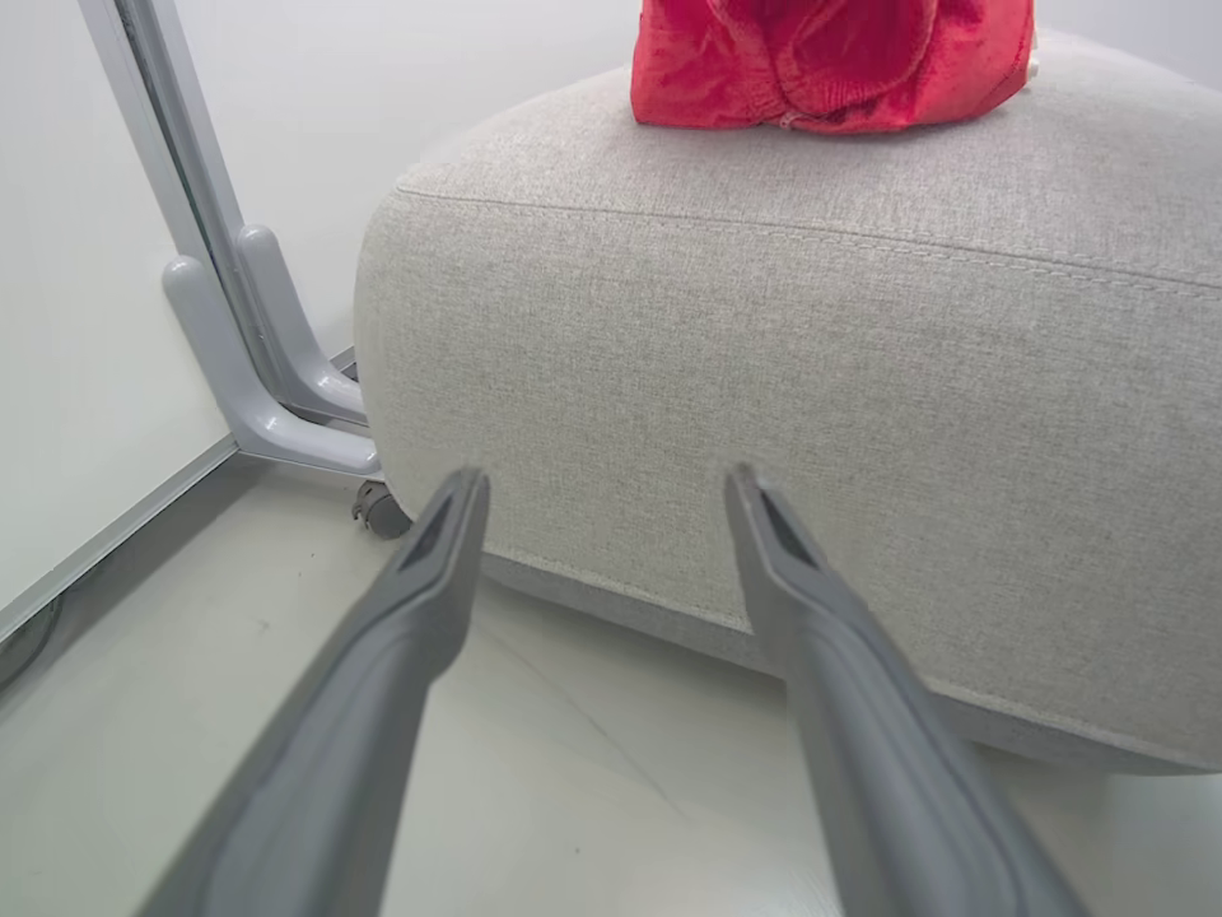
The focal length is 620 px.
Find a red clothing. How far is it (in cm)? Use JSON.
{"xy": [826, 64], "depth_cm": 25.0}
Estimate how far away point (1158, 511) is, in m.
0.223
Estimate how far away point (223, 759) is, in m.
0.408
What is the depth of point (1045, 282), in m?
0.221
